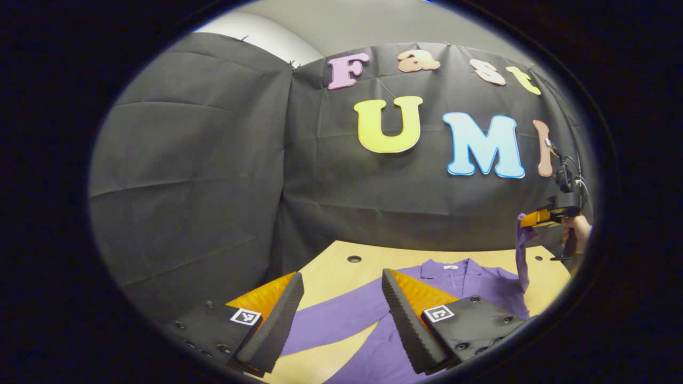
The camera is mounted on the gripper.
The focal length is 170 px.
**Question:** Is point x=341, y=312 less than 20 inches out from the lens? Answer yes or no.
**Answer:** yes

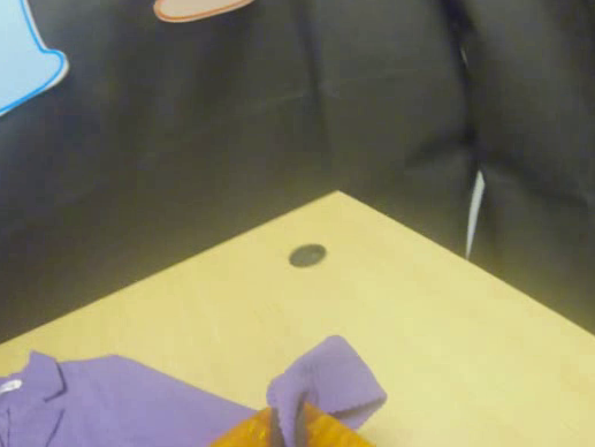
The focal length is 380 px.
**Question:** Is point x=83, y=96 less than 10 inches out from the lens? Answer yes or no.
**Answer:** no

